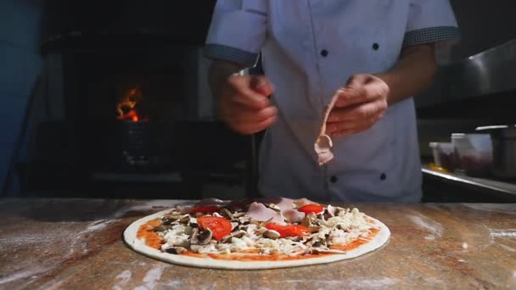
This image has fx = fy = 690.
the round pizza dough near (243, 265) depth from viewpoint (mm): 859
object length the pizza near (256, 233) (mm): 370
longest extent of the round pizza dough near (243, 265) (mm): 334
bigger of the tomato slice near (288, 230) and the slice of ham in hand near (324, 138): slice of ham in hand
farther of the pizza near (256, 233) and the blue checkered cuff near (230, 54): blue checkered cuff
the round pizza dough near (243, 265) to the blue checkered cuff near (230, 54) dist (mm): 526
